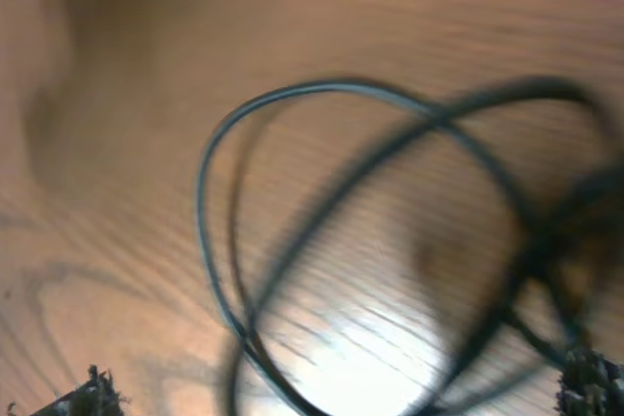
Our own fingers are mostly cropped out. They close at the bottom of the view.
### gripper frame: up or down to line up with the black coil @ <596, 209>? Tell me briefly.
You'd move up.

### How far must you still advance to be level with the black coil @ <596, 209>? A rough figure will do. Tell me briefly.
I'd say 7 centimeters.

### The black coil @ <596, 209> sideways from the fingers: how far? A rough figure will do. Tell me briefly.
Around 9 centimeters right.

